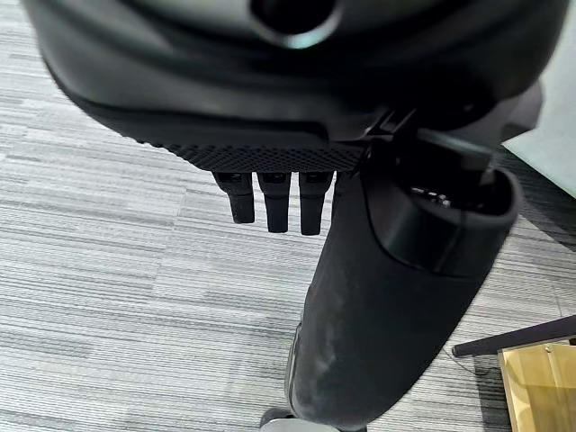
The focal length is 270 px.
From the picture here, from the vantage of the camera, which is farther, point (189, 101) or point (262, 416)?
point (262, 416)

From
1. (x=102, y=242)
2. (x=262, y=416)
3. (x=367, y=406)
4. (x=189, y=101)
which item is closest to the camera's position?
(x=189, y=101)

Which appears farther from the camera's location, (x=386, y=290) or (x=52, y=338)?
(x=52, y=338)

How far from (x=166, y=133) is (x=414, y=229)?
0.182 feet

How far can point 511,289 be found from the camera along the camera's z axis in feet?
1.967

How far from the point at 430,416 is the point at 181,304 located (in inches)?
19.72

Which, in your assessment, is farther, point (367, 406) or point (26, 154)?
point (26, 154)

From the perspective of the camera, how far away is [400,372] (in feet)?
0.235

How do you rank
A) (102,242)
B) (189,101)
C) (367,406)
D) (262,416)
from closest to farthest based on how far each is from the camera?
(189,101) < (367,406) < (262,416) < (102,242)

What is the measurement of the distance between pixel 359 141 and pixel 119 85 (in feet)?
0.158

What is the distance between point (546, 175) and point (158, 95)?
0.863m

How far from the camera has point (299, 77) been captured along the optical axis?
4.9 centimetres

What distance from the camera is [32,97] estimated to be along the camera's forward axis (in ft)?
2.333

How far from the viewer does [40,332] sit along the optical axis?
1.608 ft

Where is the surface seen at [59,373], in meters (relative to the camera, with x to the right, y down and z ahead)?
(-0.412, 0.257, 0.467)

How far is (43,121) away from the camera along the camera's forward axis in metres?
0.683

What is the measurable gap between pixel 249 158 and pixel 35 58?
110.4 cm

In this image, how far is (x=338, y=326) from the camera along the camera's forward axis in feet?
0.231

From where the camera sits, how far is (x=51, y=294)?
518 mm

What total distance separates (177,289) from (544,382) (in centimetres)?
67.8

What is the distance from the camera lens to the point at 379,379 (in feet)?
0.241

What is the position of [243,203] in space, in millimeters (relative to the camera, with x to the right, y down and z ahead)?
(-31, -11, 151)

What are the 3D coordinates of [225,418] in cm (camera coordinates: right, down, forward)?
(-12.6, 32.7, 46.2)
